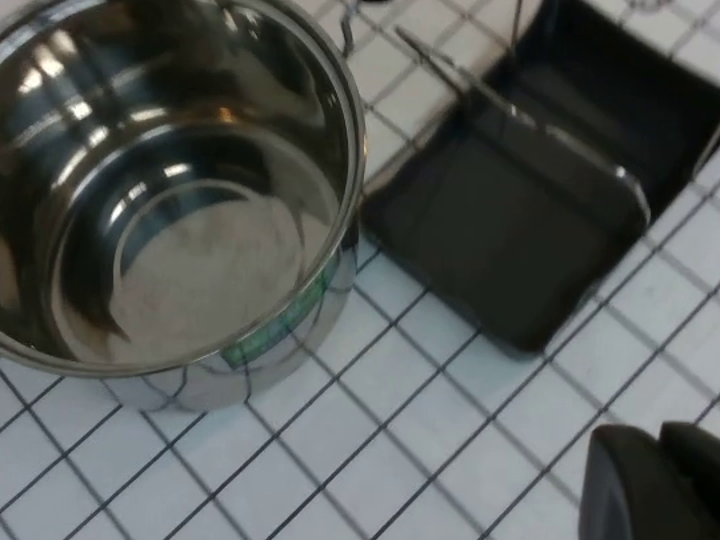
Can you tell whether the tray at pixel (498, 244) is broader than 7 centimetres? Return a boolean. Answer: true
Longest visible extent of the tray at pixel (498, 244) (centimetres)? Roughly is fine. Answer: Maybe 22 centimetres.
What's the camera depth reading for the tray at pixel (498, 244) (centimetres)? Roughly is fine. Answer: About 51 centimetres.
